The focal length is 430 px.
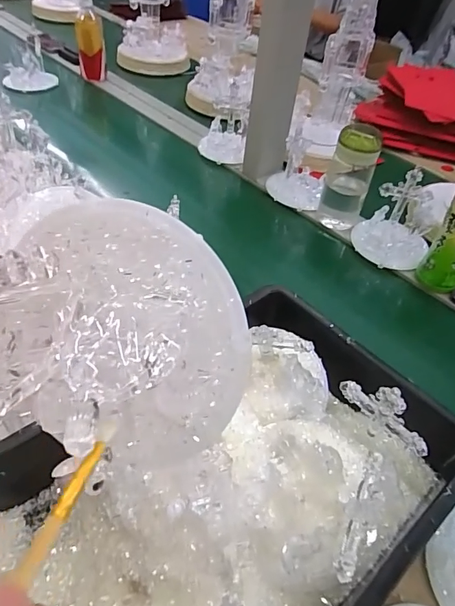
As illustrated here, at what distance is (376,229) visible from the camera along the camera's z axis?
2.439 ft

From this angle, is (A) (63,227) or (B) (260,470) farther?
(B) (260,470)

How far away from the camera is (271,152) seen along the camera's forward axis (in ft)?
2.861

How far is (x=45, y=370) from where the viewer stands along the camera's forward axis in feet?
0.654

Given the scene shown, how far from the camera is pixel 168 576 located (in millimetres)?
315

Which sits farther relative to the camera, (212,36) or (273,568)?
(212,36)

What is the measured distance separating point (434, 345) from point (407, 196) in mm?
246

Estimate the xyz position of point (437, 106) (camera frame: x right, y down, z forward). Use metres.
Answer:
(0.507, -0.474, 1.036)

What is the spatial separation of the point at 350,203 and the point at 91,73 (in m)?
0.813

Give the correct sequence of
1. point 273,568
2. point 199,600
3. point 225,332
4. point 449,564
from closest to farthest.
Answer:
point 225,332
point 199,600
point 273,568
point 449,564

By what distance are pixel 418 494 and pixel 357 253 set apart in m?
0.434

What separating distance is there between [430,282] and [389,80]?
0.672 m

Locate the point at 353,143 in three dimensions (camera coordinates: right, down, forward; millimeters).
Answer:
(195, -247, 664)

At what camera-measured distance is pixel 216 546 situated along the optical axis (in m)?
0.312

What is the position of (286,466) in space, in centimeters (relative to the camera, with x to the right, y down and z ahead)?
(5.2, 14.2, 37.3)

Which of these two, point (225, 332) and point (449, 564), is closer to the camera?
point (225, 332)

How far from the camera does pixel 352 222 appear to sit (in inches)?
31.26

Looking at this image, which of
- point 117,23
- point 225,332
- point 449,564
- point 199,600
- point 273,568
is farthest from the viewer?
point 117,23

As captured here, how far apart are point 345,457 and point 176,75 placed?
47.95 inches

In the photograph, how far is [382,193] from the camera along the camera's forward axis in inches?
28.09

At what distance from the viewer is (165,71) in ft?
4.155

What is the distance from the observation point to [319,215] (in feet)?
2.607

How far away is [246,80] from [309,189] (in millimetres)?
444
